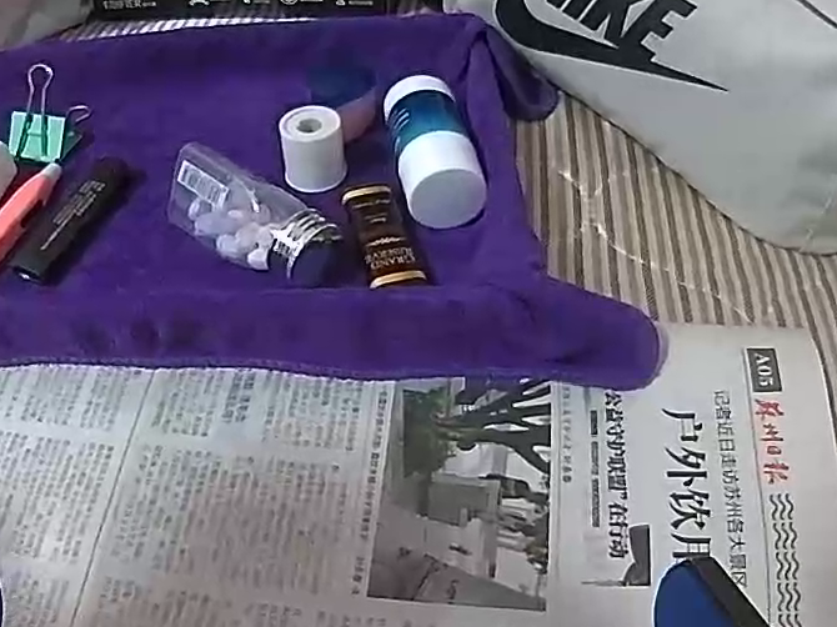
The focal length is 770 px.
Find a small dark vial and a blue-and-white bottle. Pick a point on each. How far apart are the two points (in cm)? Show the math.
Small dark vial: at (381, 239), depth ≈ 32.0 cm
Blue-and-white bottle: at (434, 149), depth ≈ 31.8 cm
Difference across the image ≈ 4.5 cm
Depth difference = 32.0 − 31.8 = 0.2 cm
Straight-line distance = √(difference across the image² + depth difference²) = √(4.5² + 0.2²) = 4.5 cm
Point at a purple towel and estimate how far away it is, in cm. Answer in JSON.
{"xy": [189, 314], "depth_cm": 28.0}
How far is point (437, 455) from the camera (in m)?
0.27
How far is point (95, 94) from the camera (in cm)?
42.1
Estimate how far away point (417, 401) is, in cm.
28.6
